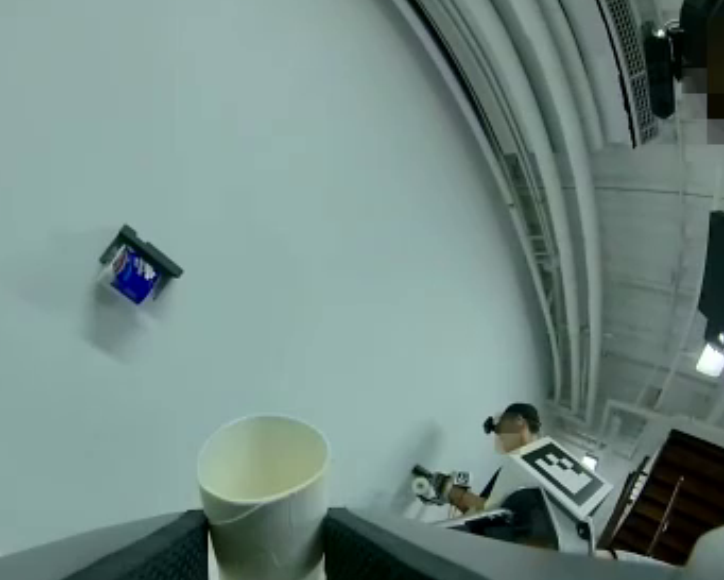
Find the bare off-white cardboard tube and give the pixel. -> [266, 525]
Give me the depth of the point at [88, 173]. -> ~55.7 cm
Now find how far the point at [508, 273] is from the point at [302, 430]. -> ~222.3 cm
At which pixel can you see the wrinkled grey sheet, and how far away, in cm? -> This image doesn't seem to have a wrinkled grey sheet in it.
